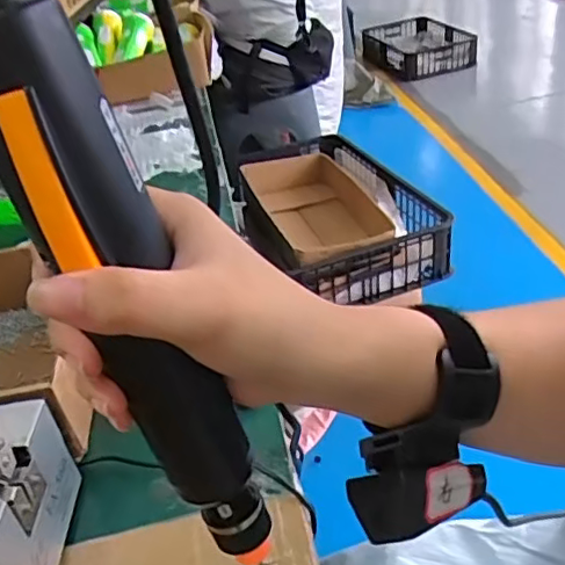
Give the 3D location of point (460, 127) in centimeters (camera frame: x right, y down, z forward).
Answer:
(66.7, -58.2, 248.2)

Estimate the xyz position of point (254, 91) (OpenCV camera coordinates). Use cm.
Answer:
(-6.9, -48.4, 170.4)

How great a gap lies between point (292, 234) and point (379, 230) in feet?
0.68

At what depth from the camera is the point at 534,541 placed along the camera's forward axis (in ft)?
1.54

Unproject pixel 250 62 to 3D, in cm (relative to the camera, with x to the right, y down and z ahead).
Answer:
(-7.8, -53.8, 165.1)

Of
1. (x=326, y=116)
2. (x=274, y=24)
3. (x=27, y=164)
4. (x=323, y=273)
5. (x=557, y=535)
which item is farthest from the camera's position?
(x=326, y=116)

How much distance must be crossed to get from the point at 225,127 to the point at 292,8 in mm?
342

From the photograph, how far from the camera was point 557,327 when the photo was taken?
1.047 ft

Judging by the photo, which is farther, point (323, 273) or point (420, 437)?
point (323, 273)

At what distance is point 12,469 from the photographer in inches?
14.62

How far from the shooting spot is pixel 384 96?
271.9cm

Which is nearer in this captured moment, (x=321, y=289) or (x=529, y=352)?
(x=529, y=352)

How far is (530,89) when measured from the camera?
2647 millimetres

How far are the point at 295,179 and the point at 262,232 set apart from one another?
0.20 metres

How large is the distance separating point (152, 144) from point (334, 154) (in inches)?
30.40

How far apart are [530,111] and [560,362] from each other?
2.46 m

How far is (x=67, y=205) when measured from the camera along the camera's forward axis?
0.20 meters

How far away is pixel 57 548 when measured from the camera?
0.41 metres

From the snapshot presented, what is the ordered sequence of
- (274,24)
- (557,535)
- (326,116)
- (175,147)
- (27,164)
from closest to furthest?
(27,164) → (557,535) → (175,147) → (274,24) → (326,116)

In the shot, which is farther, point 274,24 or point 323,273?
point 274,24

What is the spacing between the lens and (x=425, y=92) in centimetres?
279.4

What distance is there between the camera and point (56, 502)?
0.41 meters

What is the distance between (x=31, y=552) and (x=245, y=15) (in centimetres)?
143.4
